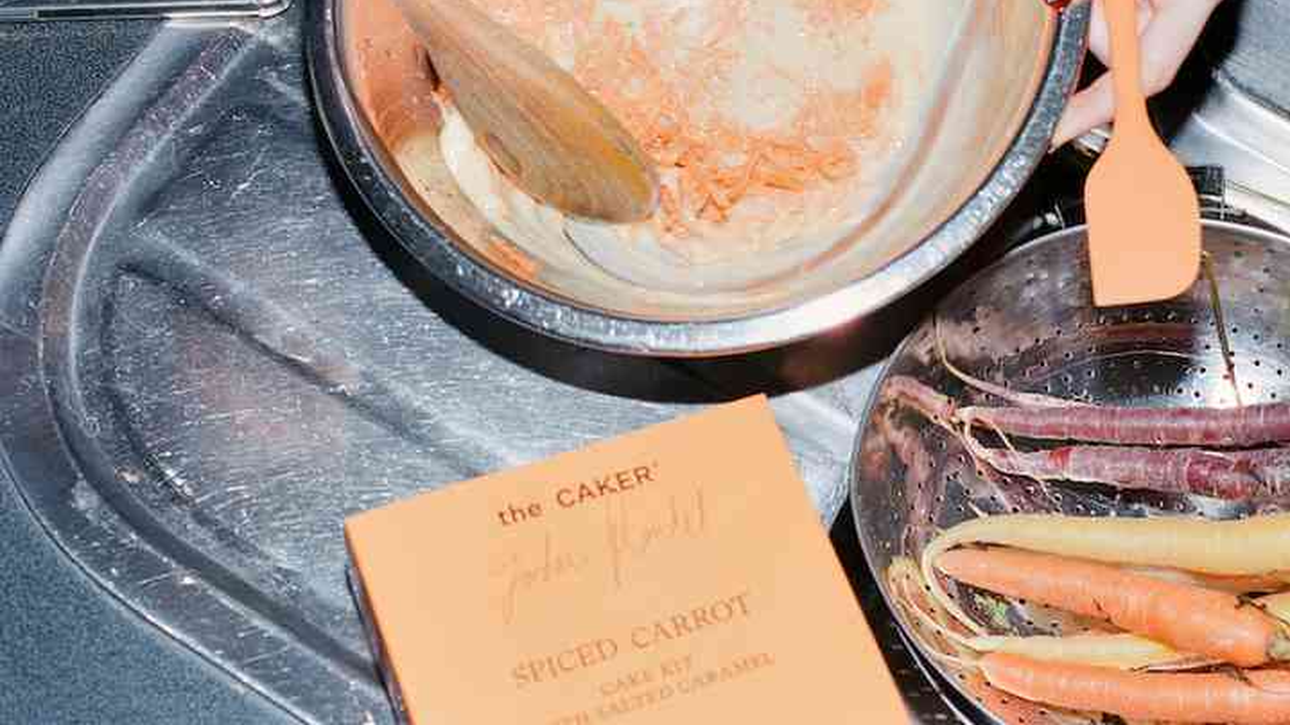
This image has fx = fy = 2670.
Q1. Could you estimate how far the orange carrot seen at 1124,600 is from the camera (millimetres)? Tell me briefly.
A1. Maybe 986 mm.

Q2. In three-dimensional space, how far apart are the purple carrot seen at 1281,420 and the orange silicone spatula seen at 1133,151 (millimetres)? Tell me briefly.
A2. Estimated: 114 mm.

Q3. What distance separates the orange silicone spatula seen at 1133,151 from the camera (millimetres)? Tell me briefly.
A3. Looks like 1003 mm.

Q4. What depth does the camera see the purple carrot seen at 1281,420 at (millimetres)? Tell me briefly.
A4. Roughly 993 mm from the viewpoint.

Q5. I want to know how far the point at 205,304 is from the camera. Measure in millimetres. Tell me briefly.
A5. I'd estimate 1065 mm.

